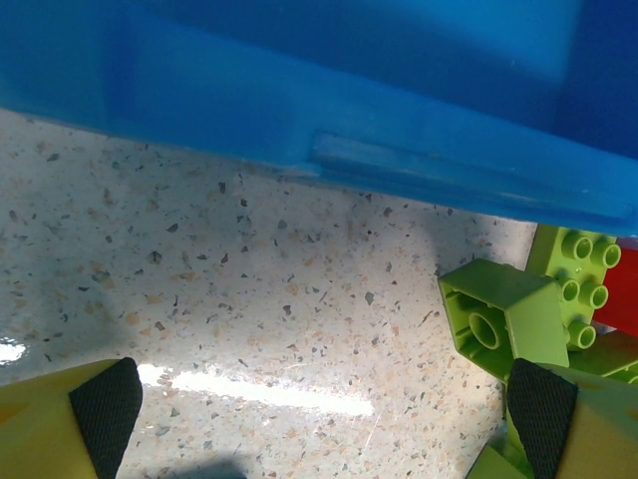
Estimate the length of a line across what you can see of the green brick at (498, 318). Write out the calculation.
True size ≈ 3.6 cm
Edge pixels: (452, 330), (559, 303)
Size in the image = √((559 − 452)² + (330 − 303)²) = 110 px
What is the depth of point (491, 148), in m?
0.067
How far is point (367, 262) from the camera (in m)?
0.126
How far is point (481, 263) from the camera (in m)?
0.136
